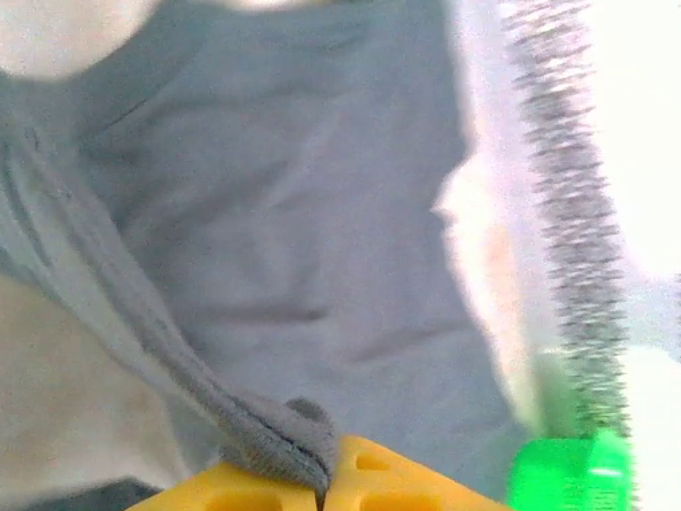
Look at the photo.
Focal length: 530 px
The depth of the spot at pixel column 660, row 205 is 549 millimetres.
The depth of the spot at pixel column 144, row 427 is 257 millimetres.
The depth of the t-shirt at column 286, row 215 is 335 millimetres.
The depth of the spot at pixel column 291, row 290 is 341 millimetres.
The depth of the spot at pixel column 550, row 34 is 510 millimetres.
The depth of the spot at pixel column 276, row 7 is 326 millimetres.
